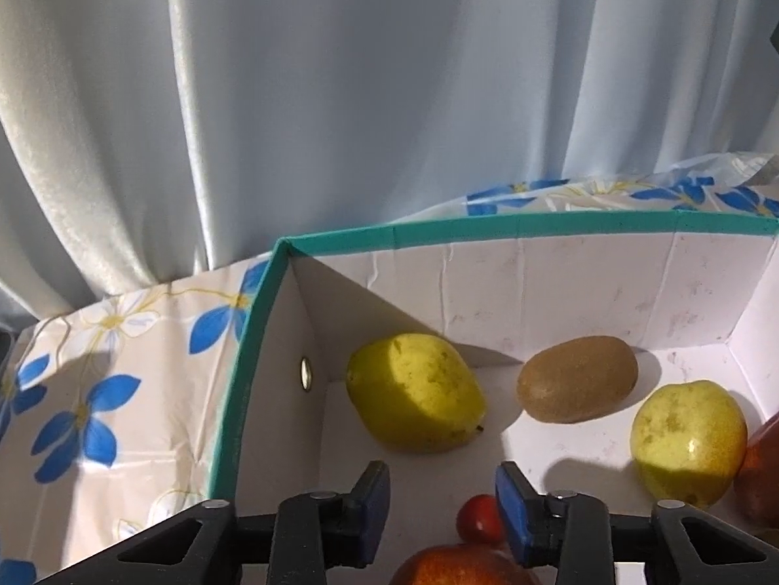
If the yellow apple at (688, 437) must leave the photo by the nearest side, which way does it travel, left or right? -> right
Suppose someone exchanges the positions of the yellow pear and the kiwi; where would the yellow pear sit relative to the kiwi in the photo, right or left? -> right
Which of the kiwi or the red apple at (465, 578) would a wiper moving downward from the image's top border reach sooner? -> the kiwi
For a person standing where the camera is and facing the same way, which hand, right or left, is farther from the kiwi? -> left
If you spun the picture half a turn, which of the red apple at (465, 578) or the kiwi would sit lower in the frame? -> the kiwi
